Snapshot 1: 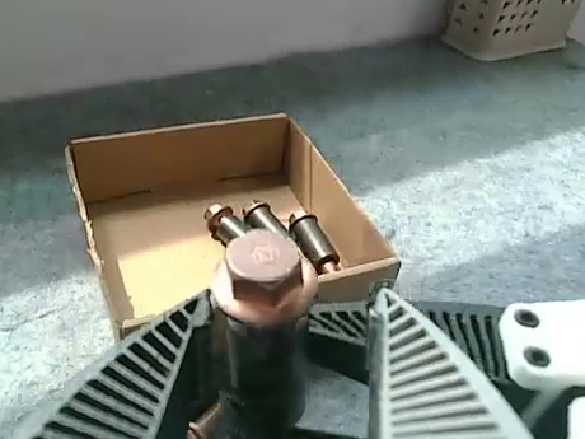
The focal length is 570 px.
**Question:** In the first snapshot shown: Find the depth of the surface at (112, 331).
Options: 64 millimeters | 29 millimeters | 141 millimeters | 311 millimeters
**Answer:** 311 millimeters

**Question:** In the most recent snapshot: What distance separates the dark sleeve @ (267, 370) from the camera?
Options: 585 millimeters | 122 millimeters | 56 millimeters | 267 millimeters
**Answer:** 122 millimeters

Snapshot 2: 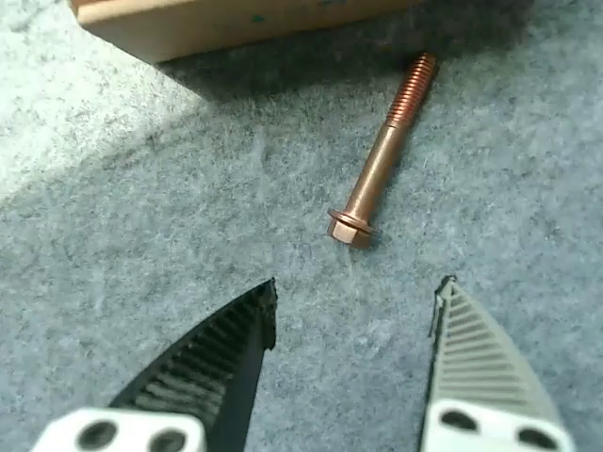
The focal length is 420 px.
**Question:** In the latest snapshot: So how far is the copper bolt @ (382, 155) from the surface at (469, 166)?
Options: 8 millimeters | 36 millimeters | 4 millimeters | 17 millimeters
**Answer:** 36 millimeters

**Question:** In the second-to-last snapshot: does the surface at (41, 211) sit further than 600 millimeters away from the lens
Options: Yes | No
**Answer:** No

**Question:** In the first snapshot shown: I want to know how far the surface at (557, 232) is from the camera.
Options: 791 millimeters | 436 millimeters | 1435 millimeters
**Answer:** 436 millimeters

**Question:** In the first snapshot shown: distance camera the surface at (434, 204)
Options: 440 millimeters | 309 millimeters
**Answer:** 440 millimeters

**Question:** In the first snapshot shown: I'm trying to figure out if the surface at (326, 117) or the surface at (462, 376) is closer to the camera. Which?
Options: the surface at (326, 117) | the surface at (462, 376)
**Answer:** the surface at (462, 376)

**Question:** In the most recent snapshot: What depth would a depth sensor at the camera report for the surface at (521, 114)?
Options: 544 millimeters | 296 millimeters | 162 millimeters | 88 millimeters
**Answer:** 162 millimeters

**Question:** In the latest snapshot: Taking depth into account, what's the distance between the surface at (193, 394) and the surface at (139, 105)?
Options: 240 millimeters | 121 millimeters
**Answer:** 121 millimeters

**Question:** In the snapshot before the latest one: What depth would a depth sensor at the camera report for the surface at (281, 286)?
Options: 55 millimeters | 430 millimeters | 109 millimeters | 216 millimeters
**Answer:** 109 millimeters

